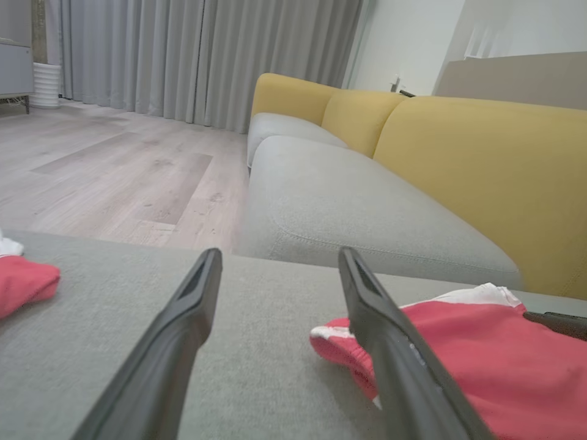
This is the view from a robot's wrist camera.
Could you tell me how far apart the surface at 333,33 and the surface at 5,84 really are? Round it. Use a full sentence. The surface at 333,33 and the surface at 5,84 are 289 cm apart.
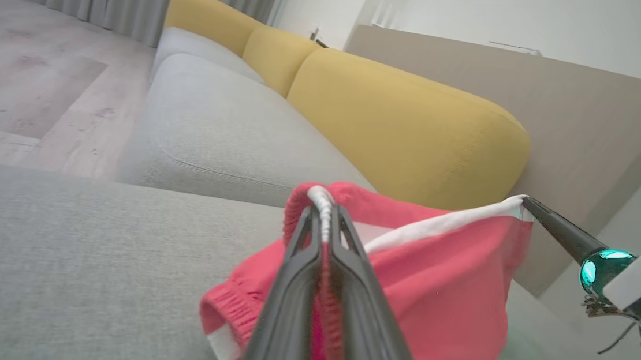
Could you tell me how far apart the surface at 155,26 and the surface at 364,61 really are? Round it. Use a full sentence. The surface at 155,26 and the surface at 364,61 are 269 cm apart.
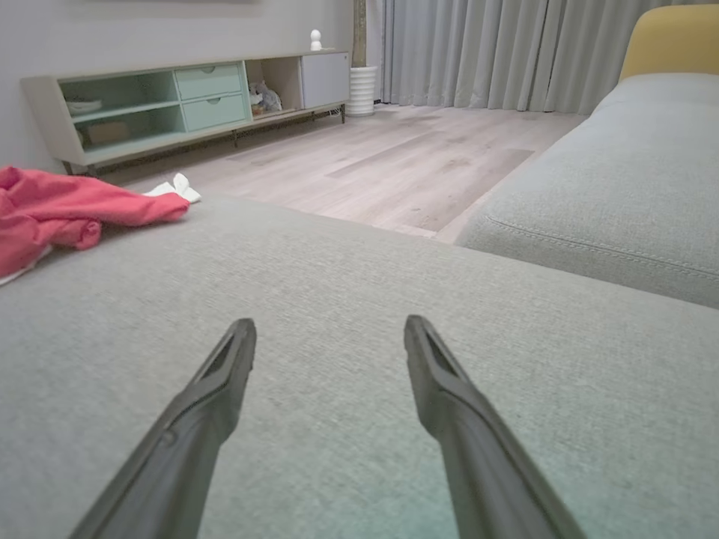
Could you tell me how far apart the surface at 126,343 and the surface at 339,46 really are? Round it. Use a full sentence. The surface at 126,343 and the surface at 339,46 are 351 cm apart.
